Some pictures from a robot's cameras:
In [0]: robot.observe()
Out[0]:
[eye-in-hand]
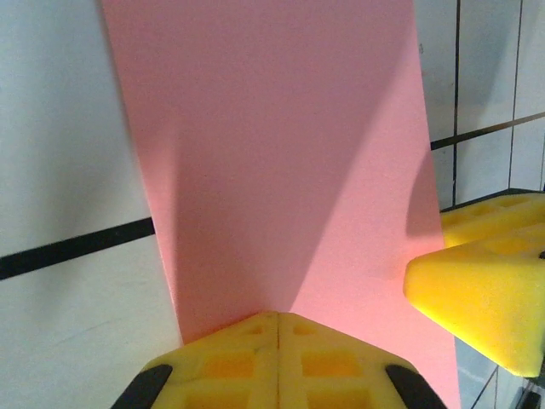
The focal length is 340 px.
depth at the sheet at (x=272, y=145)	9.0 cm.
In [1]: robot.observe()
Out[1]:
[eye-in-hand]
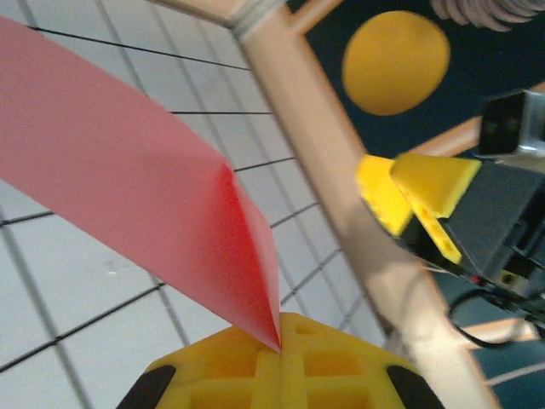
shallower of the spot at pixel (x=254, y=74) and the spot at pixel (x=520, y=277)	The spot at pixel (x=520, y=277).
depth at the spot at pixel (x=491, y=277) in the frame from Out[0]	9.2 cm.
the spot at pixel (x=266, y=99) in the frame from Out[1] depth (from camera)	68.5 cm.
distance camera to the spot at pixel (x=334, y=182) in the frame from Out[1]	71.0 cm.
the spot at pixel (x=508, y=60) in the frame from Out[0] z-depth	21.2 cm.
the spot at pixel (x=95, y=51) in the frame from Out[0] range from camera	6.1 cm.
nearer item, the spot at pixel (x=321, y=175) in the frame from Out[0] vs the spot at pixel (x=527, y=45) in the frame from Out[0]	The spot at pixel (x=321, y=175) in the frame from Out[0].
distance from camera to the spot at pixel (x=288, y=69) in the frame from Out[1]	70.8 cm.
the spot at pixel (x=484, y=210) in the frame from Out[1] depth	16.6 cm.
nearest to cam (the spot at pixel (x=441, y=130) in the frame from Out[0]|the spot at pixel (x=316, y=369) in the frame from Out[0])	The spot at pixel (x=316, y=369) in the frame from Out[0].
